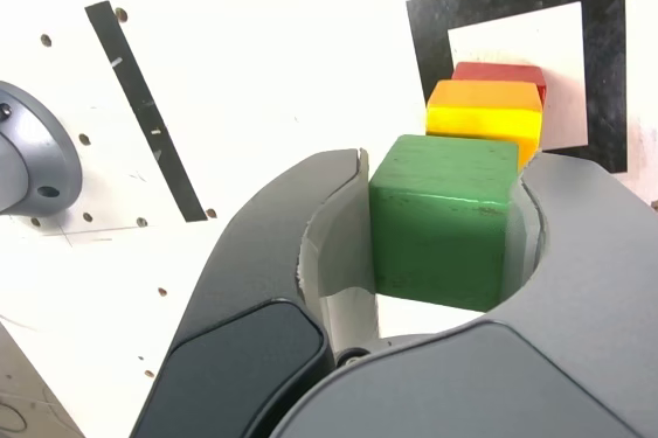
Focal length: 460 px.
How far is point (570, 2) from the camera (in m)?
0.207
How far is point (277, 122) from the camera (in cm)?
27.4
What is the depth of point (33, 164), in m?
0.315
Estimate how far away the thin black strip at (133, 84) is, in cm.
28.8
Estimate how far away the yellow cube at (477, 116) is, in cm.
16.3
